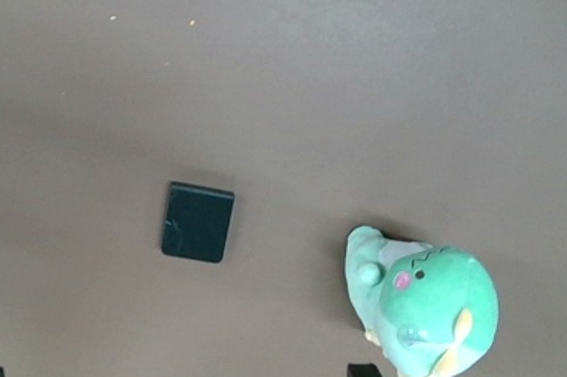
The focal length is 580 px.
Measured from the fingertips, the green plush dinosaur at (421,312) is 385mm away.
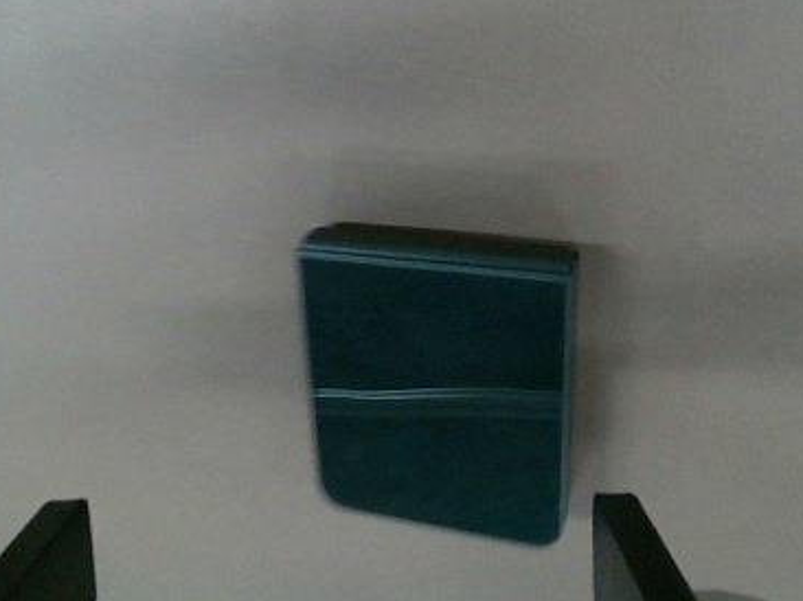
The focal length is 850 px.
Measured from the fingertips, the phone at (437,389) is 52mm away.
